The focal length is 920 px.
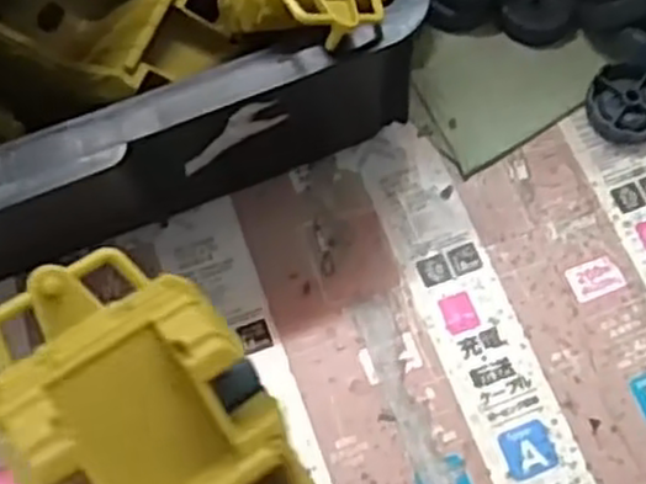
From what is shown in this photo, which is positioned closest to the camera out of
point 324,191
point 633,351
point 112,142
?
point 112,142

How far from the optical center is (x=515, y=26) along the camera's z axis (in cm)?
43.5

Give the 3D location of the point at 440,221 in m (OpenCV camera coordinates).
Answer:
(0.053, -0.009, 0.405)

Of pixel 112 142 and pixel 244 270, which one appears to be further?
pixel 244 270

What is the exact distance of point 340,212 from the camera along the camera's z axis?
40.9cm

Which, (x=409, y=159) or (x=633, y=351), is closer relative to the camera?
(x=633, y=351)

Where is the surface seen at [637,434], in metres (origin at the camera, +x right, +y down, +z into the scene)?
(0.126, 0.077, 0.361)

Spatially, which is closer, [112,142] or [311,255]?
[112,142]

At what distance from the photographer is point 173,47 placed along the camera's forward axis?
363 mm

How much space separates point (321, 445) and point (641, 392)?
0.132 m

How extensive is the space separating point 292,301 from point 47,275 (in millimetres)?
179

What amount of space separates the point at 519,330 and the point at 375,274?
0.066 metres

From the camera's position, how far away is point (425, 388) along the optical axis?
0.375m

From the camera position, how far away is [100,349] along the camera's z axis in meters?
0.210

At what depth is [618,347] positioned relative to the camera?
0.377 m

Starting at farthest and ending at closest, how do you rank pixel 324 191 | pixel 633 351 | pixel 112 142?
pixel 324 191, pixel 633 351, pixel 112 142

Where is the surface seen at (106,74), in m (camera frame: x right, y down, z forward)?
(-0.079, -0.062, 0.346)

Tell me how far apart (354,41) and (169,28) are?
7.7 centimetres

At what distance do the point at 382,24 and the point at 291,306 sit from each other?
130 mm

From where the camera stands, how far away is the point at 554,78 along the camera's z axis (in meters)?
0.430

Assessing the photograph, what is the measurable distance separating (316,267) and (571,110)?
142 millimetres

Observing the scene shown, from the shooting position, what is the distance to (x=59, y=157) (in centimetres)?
30.9

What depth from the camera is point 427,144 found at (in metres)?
0.419
